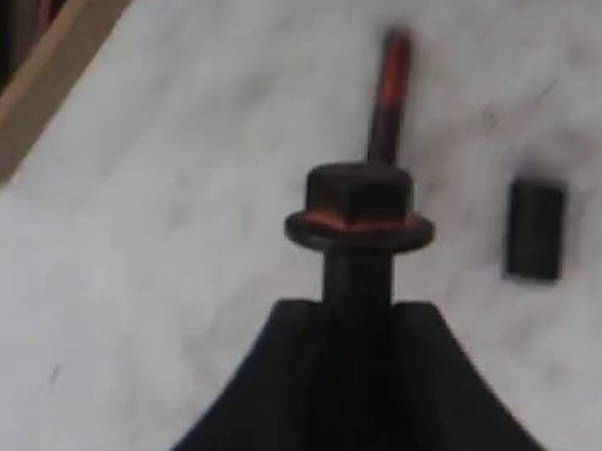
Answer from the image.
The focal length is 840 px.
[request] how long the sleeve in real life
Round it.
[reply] Somewhere around 3 cm.
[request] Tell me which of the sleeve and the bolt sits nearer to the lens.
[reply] The bolt.
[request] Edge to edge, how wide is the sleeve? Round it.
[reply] Looks like 2 cm.
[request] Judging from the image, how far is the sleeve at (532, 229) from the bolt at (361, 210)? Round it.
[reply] Looks like 17 cm.
